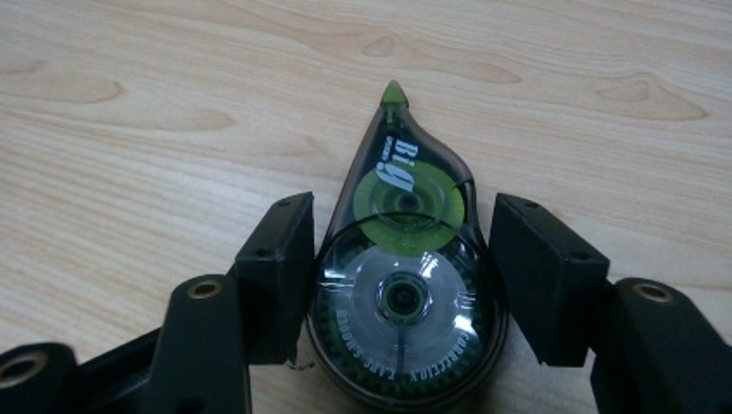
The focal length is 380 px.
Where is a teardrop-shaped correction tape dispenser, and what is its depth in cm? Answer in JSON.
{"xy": [401, 266], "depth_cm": 7.8}
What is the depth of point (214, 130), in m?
0.14
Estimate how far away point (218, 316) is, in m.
0.06
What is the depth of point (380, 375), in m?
0.07
